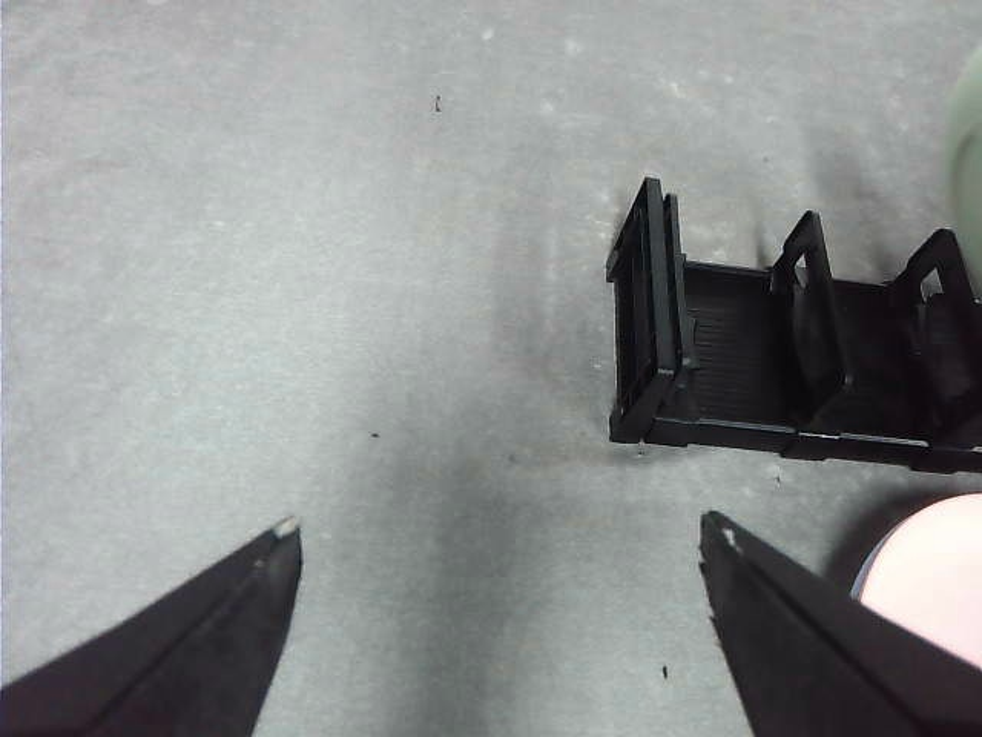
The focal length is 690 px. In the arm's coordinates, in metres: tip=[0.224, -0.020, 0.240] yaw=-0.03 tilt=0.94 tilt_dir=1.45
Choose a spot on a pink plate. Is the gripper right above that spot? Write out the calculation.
Pink plate: pixel (927, 575)
Where the gripper would land: (446, 707)
Gap right in the image: about 0.242 m
Gap up in the image: about 0.062 m
Image right, in the arm's axes = (cos(yaw), sin(yaw)) = (cos(-0.03), sin(-0.03)) = (1.000, -0.030)
Image up, in the arm's axes = (-sin(yaw), cos(yaw)) = (0.030, 1.000)
Move = gap right * image right + gap up * image up = 0.242 * (1.000, -0.030) + 0.062 * (0.030, 1.000) = (0.244, 0.055) m
Goal = tip + move = (0.224, -0.020) + (0.244, 0.055) = (0.468, 0.035) m
Length of the move = sqrt(0.244^2 + 0.055^2) = 0.250 m
Lined up (within 0.02 m)? 0.250 >= 0.02, so no
